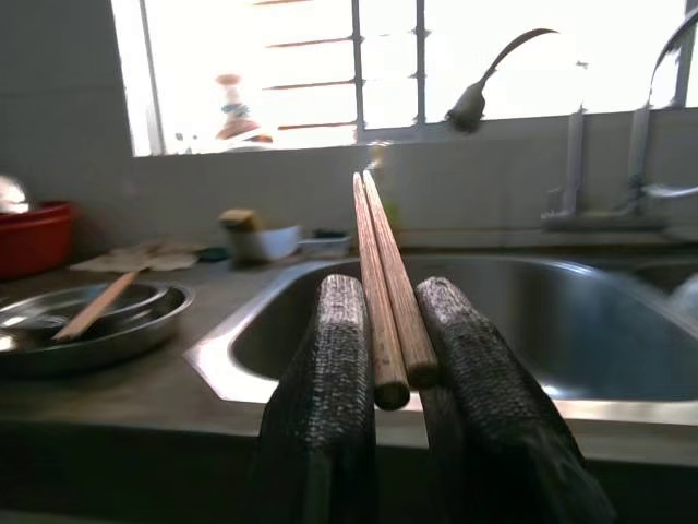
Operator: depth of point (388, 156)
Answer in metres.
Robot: 0.770 metres
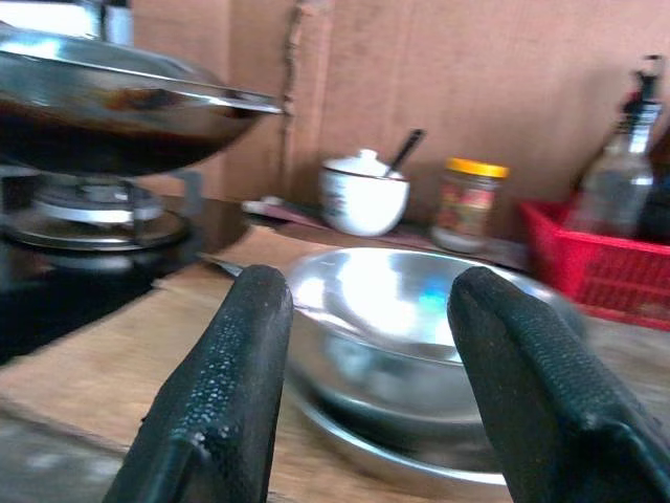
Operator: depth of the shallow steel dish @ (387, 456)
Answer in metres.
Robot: 0.150 metres
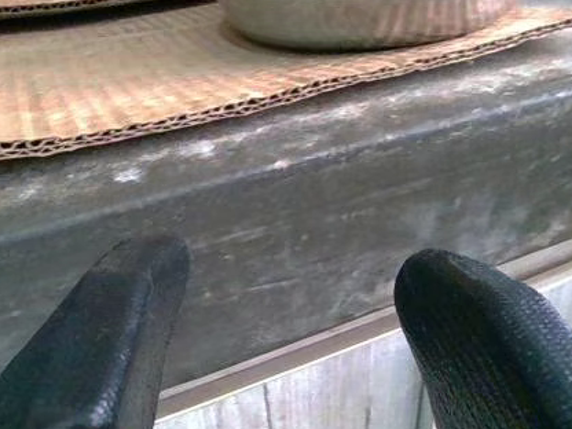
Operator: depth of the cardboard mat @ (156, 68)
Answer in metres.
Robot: 0.243 metres
